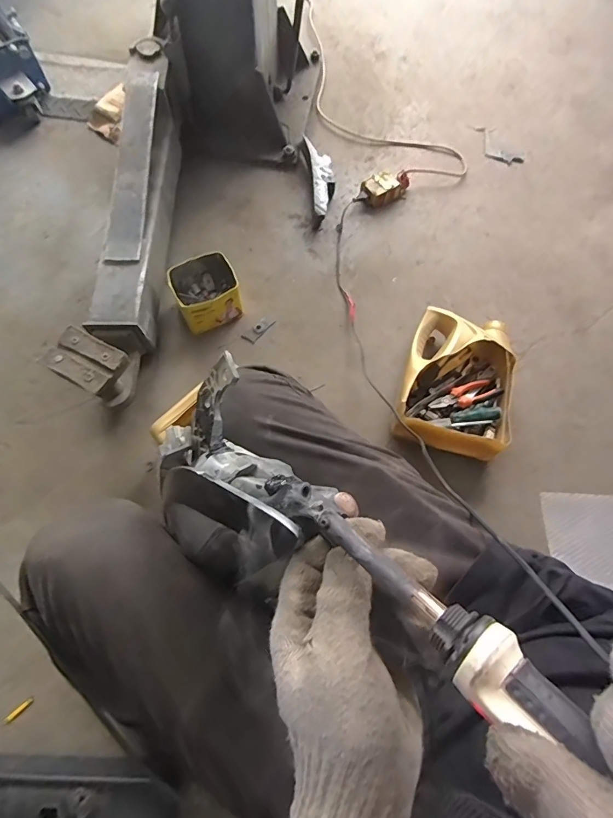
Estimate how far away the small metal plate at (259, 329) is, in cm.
94.5
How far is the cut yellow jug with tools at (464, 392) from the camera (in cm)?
85.7
